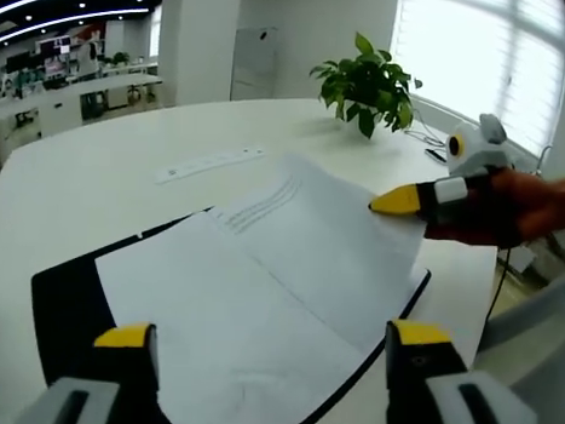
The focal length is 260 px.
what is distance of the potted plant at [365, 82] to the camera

30.8 inches

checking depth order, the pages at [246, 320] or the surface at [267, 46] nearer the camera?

the pages at [246, 320]

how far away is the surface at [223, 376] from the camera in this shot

7.6 inches

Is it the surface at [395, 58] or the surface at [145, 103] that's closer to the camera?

the surface at [395, 58]

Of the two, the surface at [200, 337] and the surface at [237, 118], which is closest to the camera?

the surface at [200, 337]

